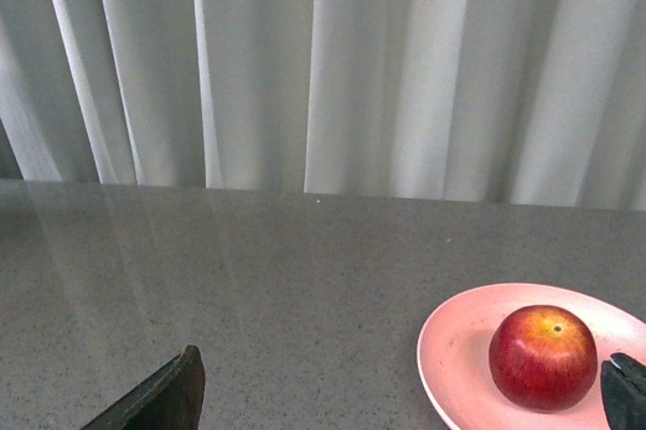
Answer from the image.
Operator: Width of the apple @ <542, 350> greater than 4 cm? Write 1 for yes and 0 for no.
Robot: 1
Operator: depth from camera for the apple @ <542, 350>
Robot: 358 mm
